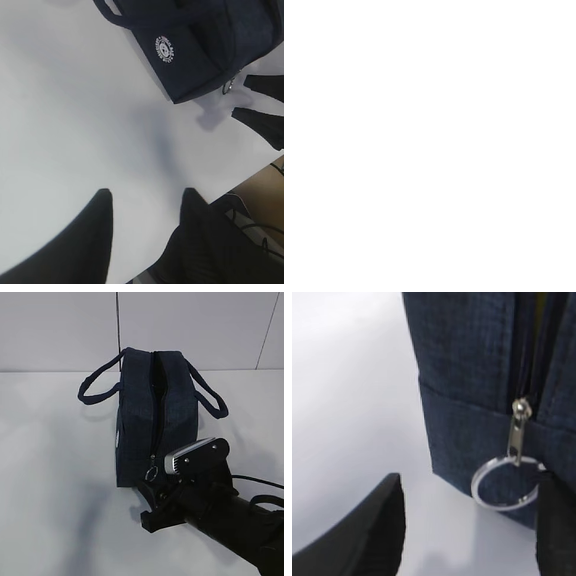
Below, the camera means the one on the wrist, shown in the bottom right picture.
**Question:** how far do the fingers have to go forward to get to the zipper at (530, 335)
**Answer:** Estimated 0.007 m.

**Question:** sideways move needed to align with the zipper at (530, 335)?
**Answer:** It's 0.018 m right.

